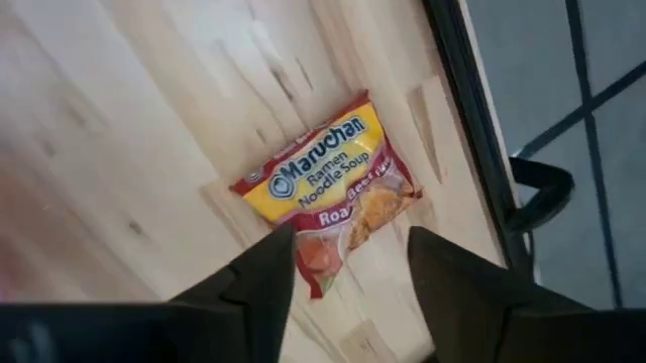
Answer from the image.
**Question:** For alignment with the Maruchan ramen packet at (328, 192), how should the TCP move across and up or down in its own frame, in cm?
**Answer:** left: 0.7 cm, down: 3.8 cm

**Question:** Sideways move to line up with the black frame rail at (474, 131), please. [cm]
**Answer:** right: 14.7 cm

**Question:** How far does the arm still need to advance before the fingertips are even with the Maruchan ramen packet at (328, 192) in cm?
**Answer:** 13.7 cm

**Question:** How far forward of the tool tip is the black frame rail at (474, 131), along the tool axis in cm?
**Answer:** 24.2 cm

